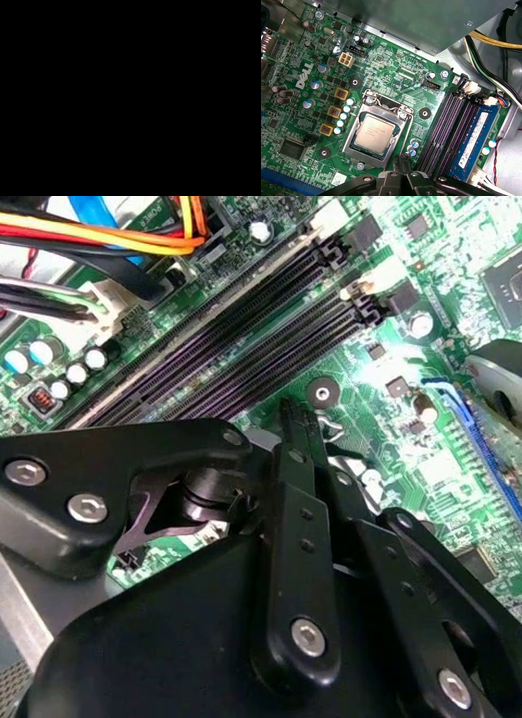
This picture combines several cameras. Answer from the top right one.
The camera is separated from the cpu at x=376, y=130 by 154 millimetres.
In camera coordinates, the green motherboard at x=395, y=61 has a depth of 159 millimetres.
The direct distance between the cpu at x=376, y=130 and the green motherboard at x=395, y=61 works out to 69 millimetres.
By my estimate, the point at x=393, y=147 is 158 millimetres from the camera.
In the comparison between the point at x=352, y=109 and the point at x=515, y=189, the closer to the camera is the point at x=352, y=109.
In the real scene, the point at x=352, y=109 and the point at x=471, y=138 are separated by 115 millimetres, point to point.
